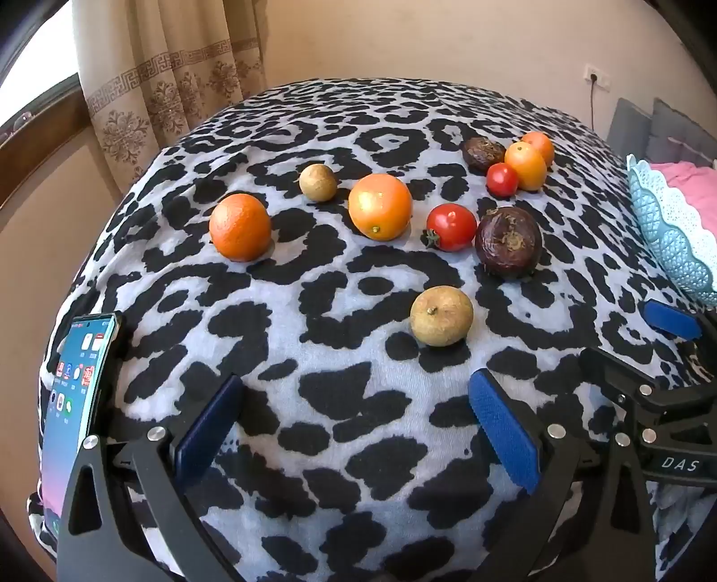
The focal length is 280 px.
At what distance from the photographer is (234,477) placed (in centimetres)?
8.4

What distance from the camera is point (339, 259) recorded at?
150 millimetres

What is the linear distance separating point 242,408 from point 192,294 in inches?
2.93

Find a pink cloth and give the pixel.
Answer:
(686,179)

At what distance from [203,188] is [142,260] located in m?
0.075

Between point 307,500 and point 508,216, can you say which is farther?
point 508,216

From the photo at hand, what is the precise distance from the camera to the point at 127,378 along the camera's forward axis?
0.343ft

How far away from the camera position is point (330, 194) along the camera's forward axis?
174mm

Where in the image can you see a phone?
(76, 390)

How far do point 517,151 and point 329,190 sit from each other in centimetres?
15.4

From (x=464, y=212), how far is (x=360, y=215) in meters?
0.058

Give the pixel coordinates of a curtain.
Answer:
(170, 85)

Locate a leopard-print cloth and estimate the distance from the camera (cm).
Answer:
(341, 340), 12.1 cm

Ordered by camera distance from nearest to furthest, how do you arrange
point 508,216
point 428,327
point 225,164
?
point 428,327 → point 508,216 → point 225,164

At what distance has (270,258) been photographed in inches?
6.07

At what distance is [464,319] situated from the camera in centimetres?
10.9

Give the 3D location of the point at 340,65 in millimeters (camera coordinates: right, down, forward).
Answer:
(-62, -961, 855)

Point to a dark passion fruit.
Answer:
(508, 242)

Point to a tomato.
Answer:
(451,226)

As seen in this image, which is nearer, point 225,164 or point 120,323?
point 120,323

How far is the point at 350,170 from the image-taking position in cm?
20.4

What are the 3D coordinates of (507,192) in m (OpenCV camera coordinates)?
(0.117, -0.079, 0.178)

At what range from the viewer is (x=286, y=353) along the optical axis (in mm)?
118
